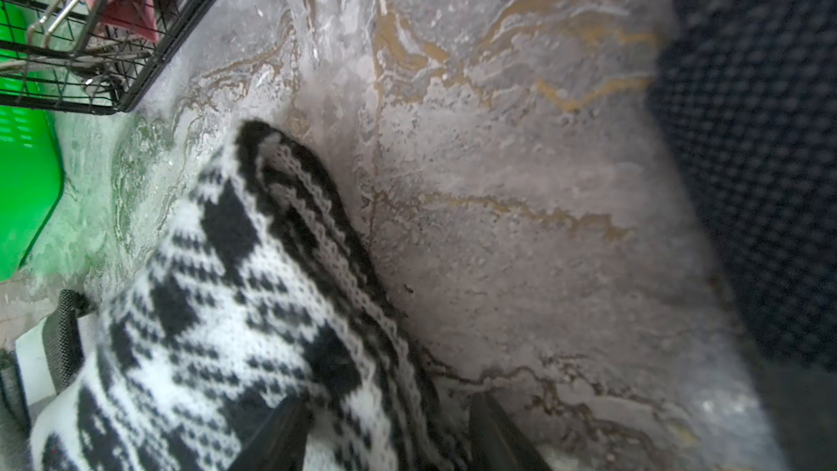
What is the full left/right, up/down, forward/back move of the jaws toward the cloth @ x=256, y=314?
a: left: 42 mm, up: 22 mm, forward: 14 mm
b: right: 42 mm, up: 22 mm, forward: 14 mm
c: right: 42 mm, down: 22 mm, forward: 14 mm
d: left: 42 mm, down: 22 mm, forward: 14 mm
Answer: a: left: 42 mm, up: 22 mm, forward: 14 mm
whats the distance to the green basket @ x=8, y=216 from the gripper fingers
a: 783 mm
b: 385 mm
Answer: b: 385 mm
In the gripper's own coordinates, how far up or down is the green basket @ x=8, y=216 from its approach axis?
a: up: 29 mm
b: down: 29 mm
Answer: b: down: 29 mm
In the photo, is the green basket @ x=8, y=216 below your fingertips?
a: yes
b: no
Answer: b: no
